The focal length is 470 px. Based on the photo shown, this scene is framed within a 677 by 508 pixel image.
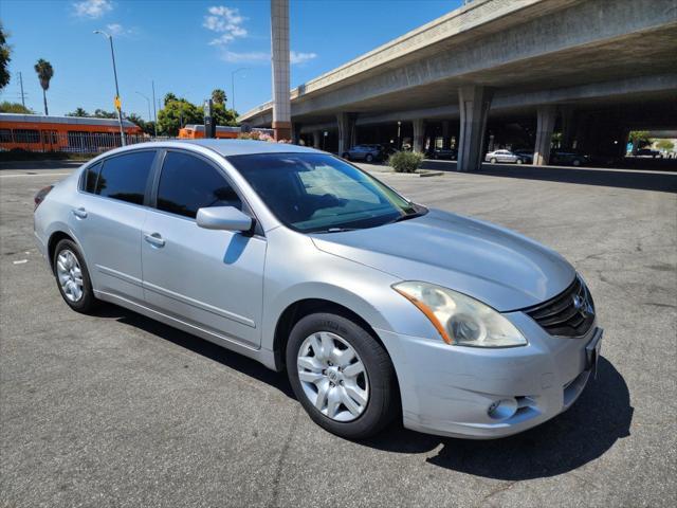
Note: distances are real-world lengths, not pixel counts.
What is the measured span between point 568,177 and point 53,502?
2845 centimetres

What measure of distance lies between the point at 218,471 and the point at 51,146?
4167 centimetres

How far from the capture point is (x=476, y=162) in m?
32.6

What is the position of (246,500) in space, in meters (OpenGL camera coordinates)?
(-0.43, -1.15, -2.22)

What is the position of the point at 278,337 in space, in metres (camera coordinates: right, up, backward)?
(-0.37, -0.51, -2.90)

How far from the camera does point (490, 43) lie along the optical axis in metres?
21.6

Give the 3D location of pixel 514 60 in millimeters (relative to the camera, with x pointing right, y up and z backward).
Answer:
(7667, 8404, -20594)

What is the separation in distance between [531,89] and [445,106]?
14008mm

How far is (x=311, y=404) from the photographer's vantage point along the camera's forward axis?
2779 millimetres

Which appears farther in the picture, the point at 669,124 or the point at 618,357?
the point at 669,124

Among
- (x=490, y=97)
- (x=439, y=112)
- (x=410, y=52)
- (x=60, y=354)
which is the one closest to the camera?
(x=60, y=354)

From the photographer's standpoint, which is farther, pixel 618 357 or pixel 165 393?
pixel 618 357

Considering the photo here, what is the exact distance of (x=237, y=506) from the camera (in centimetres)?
219

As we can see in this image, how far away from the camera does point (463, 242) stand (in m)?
2.97

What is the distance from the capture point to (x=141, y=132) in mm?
43406

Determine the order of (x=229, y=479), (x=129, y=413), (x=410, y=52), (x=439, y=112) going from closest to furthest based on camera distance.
1. (x=229, y=479)
2. (x=129, y=413)
3. (x=410, y=52)
4. (x=439, y=112)

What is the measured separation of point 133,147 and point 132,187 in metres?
0.42

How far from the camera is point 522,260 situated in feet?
9.30

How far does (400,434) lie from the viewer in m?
2.74

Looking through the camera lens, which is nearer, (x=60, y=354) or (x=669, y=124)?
(x=60, y=354)

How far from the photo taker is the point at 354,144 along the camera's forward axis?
5481 centimetres

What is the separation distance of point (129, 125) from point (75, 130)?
4.59 meters

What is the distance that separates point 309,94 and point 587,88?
921 inches
